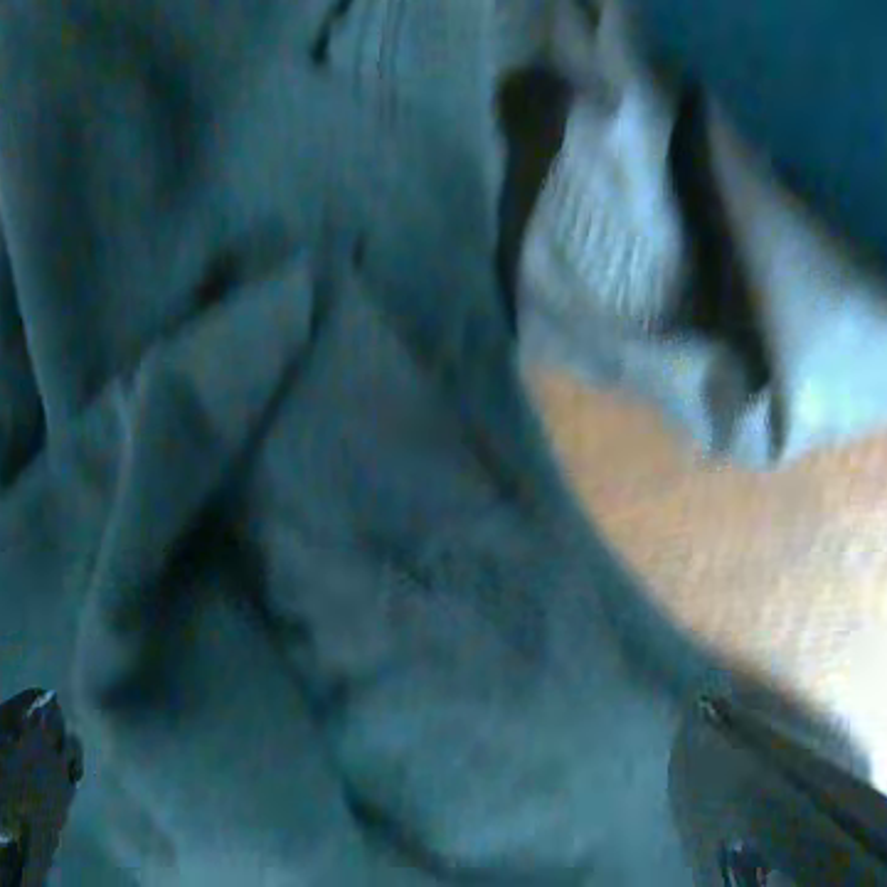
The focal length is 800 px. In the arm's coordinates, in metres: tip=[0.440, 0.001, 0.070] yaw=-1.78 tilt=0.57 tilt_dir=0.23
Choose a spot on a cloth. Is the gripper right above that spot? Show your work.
Cloth: pixel (363, 735)
Going straight down, the gripper lands at: (466, 634)
Gap right in the picture: about -0.017 m
Gap up in the picture: about -0.017 m
Picture right, in the arm's axes = (cos(yaw), sin(yaw)) = (cos(-1.78), sin(-1.78)) = (-0.208, -0.978)
Picture up, in the arm's axes = (-sin(yaw), cos(yaw)) = (0.978, -0.208)
Move = gap right * picture right + gap up * picture up = -0.017 * (-0.208, -0.978) + (-0.017) * (0.978, -0.208) = (-0.013, 0.020) m
New position = tip + move = (0.440, 0.001) + (-0.013, 0.020) = (0.427, 0.021) m
Distance to move = sqrt((-0.013)^2 + 0.020^2) = 0.024 m
Lined up (within 0.02 m)? 0.024 >= 0.02, so no
